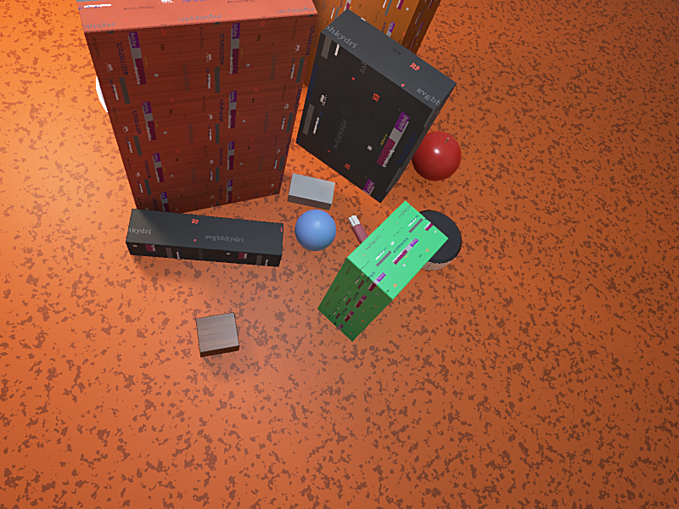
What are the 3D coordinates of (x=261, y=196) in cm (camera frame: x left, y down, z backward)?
(11.1, -8.3, -72.2)

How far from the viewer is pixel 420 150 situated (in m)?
0.755

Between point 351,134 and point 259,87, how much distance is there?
7.82 inches

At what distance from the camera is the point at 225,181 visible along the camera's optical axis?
65.3 centimetres

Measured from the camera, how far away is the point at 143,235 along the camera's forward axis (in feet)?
2.045

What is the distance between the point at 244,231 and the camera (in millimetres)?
655

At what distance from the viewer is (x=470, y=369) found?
68.9cm

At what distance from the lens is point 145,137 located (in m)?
0.522

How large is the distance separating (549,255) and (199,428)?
57.0 centimetres

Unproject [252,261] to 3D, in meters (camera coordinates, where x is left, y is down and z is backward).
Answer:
(0.115, 0.010, -0.670)

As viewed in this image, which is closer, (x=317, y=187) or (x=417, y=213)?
(x=417, y=213)

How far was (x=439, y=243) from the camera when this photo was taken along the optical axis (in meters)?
0.550

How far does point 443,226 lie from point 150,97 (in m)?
0.429

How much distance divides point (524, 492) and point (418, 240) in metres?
0.360

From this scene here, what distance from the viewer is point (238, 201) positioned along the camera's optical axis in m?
0.713

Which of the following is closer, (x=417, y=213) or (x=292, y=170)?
(x=417, y=213)

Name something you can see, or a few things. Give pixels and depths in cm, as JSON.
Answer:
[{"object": "ball", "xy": [315, 230], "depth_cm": 66.2}, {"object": "block", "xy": [217, 334], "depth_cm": 60.8}, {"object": "box", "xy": [368, 104], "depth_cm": 62.5}]

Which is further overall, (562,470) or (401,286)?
(562,470)
